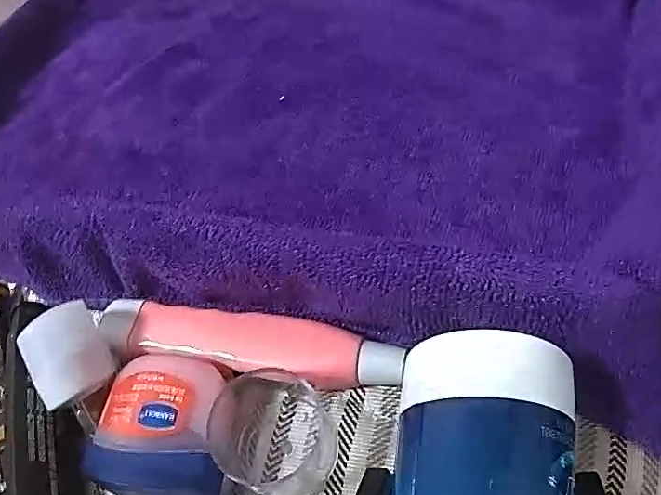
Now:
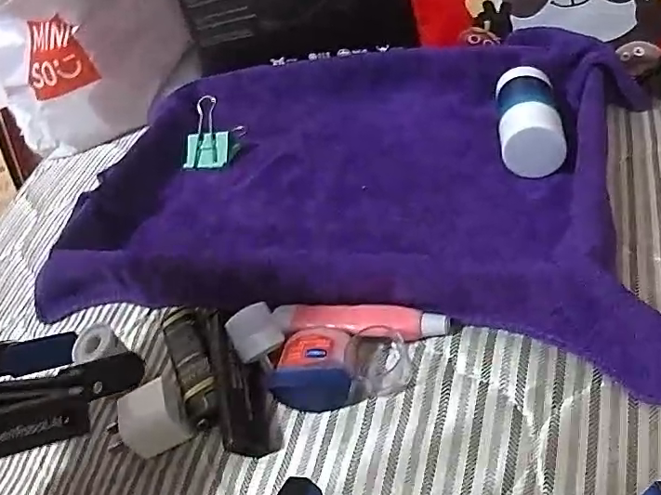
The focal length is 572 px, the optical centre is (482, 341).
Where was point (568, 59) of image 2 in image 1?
out of view
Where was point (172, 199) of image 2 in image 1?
[25, 107]
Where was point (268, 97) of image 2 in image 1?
out of view
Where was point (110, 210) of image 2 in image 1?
out of view
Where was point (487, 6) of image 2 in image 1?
out of view
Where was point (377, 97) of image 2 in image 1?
out of view
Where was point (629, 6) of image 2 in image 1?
out of view
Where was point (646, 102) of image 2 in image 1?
out of view
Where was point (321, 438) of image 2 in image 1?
out of view
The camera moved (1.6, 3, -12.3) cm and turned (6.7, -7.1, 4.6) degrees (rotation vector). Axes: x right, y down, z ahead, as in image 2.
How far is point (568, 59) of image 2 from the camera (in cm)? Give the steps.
Match in image 1: out of view, so can't triangulate
Depth ≈ 33.6 cm
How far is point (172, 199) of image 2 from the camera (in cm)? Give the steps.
Match in image 1: (25, 107)
Lens distortion: too large to triangulate
Depth ≈ 35.6 cm
